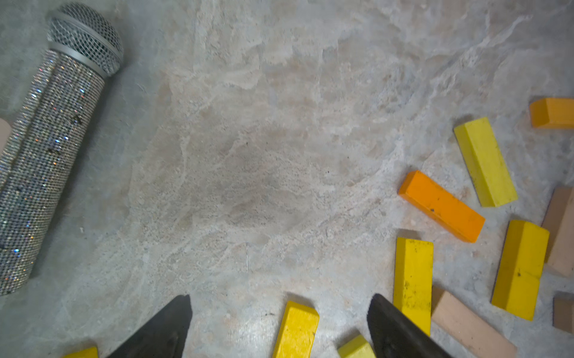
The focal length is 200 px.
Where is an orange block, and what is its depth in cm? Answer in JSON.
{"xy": [421, 191], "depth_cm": 20.0}
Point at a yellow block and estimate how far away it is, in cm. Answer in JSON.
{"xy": [475, 134], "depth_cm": 21.3}
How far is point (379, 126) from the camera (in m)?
0.22
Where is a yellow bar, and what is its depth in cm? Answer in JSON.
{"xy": [413, 261], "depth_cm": 19.1}
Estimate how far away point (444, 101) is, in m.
0.23
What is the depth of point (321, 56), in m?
0.22
